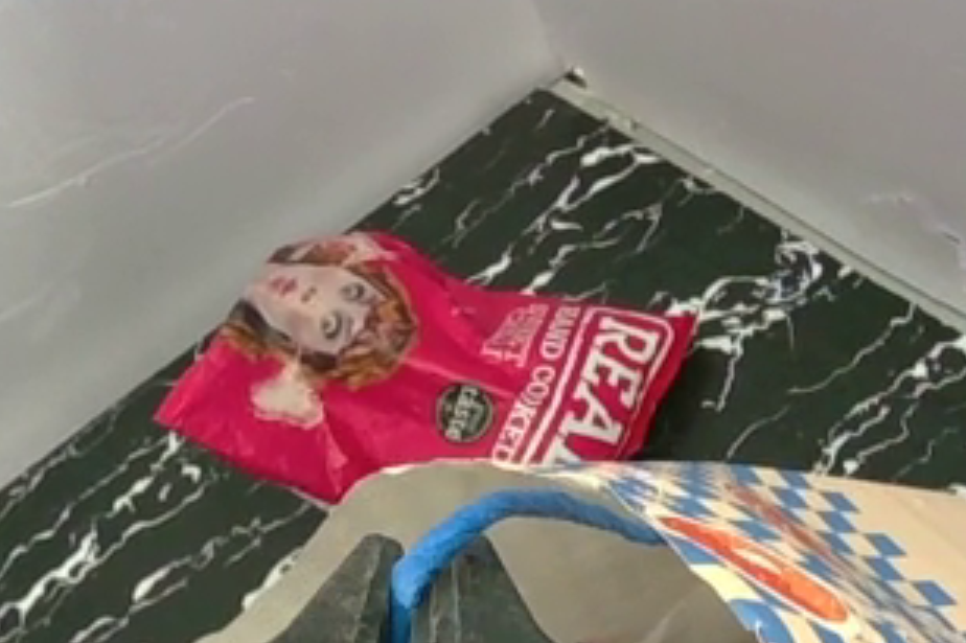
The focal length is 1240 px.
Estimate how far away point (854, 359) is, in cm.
66.3
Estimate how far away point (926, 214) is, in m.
0.662
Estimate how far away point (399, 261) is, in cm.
68.8
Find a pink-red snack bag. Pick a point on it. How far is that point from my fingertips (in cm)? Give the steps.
Where the fingertips would meet: pixel (414, 555), depth ~ 14.9 cm
Pink-red snack bag: pixel (359, 359), depth ~ 64.0 cm
Forward = object depth - fingertip depth = 64.0 - 14.9 = 49.1 cm
Right of the fingertips ~ -5.6 cm
Down from the fingertips ~ -4.6 cm
Straight-line distance = sqrt(forward**2 + right**2 + down**2) = sqrt(49.1**2 + (-5.6)**2 + (-4.6)**2) = 49.6 cm
